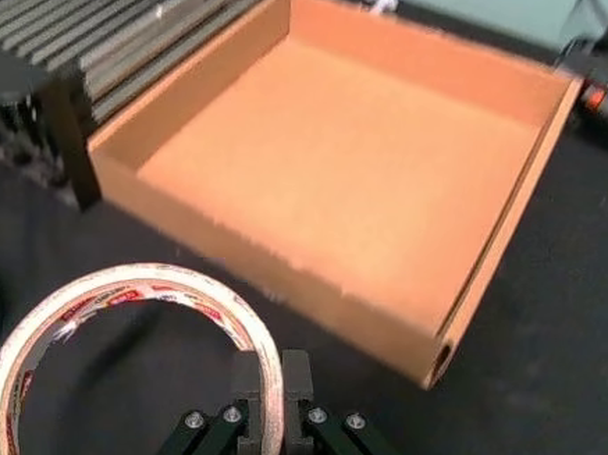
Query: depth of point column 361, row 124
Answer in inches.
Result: Approx. 13.6 inches.
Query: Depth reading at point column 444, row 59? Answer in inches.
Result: Approx. 13.9 inches.
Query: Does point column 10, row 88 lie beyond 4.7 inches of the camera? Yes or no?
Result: Yes.
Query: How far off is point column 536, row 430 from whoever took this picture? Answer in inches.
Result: Approx. 9.3 inches.
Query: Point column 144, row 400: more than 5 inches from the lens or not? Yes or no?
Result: Yes.
